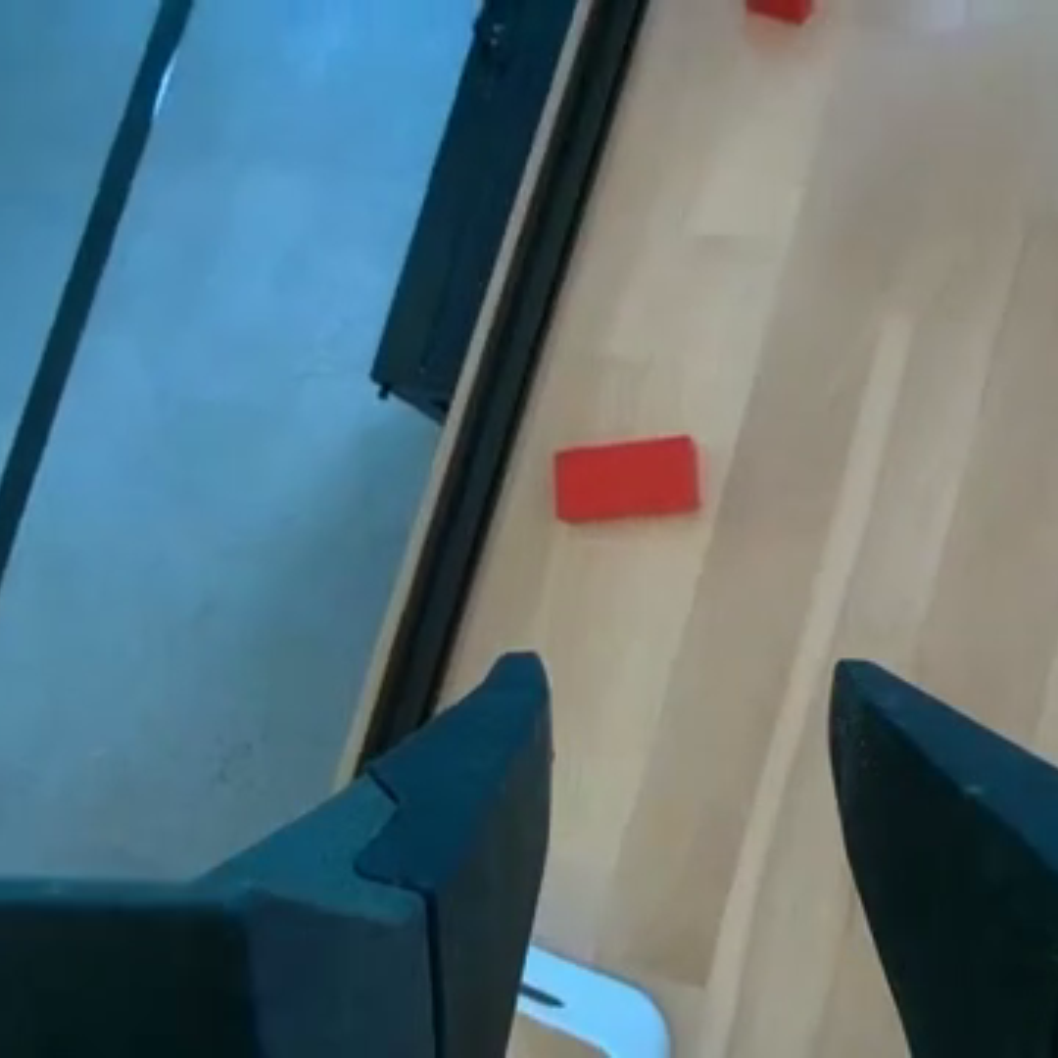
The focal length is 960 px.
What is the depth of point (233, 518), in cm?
146.1
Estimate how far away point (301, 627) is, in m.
1.393
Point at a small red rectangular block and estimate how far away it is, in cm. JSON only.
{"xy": [630, 480], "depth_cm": 40.6}
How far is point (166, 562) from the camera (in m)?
1.482
